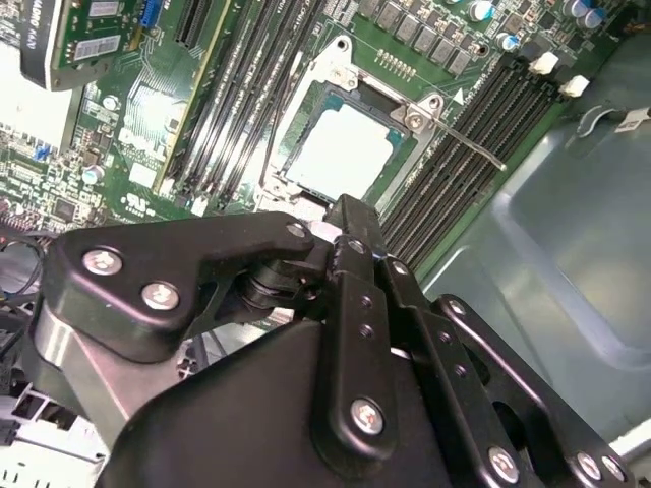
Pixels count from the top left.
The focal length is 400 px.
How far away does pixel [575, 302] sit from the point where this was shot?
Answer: 16 centimetres.
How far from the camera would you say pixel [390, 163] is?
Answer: About 23 centimetres from the camera.
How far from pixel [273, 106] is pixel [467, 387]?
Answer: They're about 18 centimetres apart.
